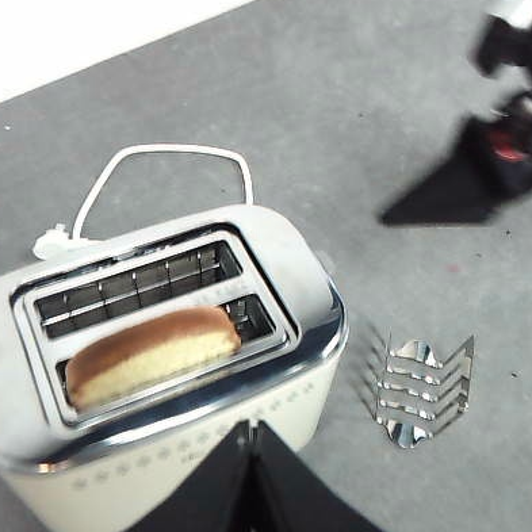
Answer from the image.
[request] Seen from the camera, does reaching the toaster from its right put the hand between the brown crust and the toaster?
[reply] yes
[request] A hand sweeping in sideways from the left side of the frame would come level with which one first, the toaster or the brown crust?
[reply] the toaster
